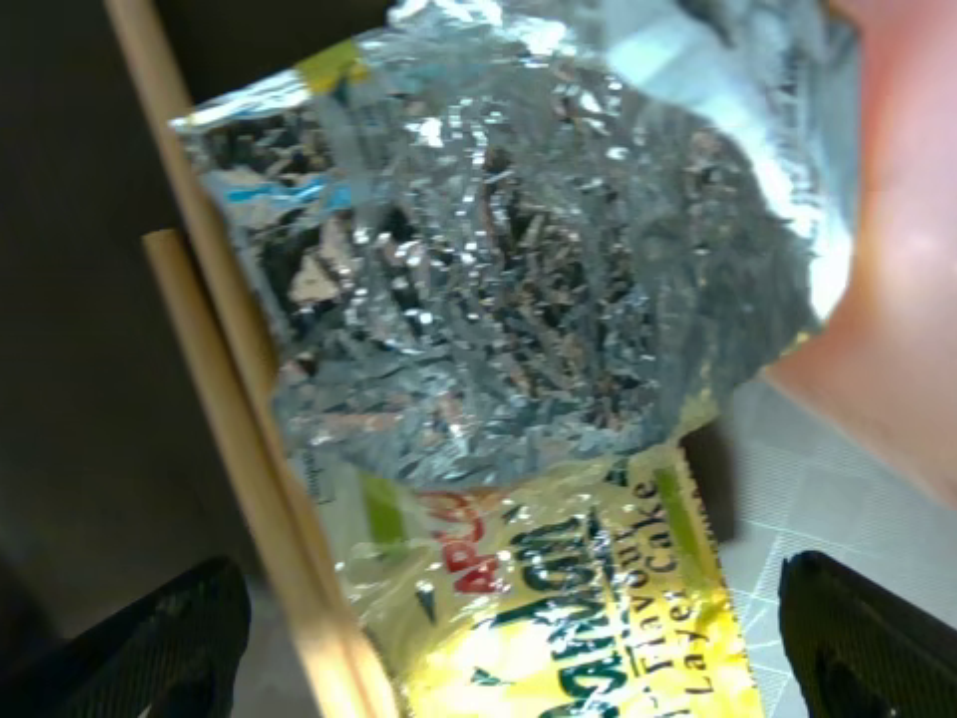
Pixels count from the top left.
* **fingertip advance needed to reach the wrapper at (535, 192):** 1.2 cm
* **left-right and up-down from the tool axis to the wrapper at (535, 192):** right 0.3 cm and up 5.5 cm
